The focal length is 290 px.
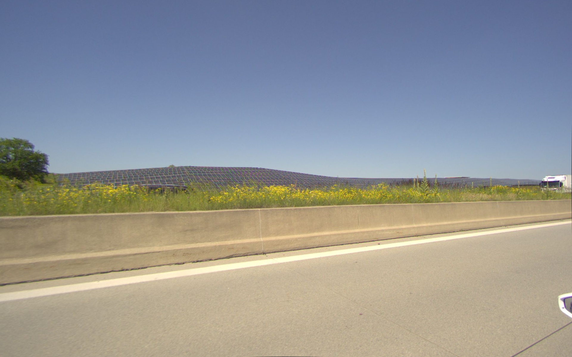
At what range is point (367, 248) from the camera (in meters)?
6.70

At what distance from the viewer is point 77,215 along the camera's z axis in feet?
15.3

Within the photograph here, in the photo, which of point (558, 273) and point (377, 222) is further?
point (377, 222)

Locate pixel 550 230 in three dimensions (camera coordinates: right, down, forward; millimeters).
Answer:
(8716, 1601, 9762)

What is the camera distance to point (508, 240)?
799 cm

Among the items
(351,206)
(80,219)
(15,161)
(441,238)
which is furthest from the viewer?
(15,161)

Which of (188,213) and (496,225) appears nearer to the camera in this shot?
(188,213)

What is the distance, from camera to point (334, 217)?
7.25 m

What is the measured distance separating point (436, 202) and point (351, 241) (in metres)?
3.86

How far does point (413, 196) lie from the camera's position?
928 centimetres

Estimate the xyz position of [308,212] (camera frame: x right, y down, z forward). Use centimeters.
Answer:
(48, 71, 688)

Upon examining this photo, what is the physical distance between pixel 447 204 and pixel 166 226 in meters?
8.67

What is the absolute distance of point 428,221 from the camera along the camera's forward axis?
9082 mm

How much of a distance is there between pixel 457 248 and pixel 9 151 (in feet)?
324

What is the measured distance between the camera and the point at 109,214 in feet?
16.0

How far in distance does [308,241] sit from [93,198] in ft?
15.0

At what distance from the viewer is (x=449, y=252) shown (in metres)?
6.52

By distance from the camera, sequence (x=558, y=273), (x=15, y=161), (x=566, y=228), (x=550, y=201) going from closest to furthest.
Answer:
(x=558, y=273) < (x=566, y=228) < (x=550, y=201) < (x=15, y=161)

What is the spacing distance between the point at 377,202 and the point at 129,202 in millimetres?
6331

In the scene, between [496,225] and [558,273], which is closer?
[558,273]

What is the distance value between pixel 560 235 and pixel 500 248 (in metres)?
3.83

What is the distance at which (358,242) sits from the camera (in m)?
7.29

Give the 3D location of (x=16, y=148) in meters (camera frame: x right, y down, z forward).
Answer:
(-67.90, -7.75, 73.26)
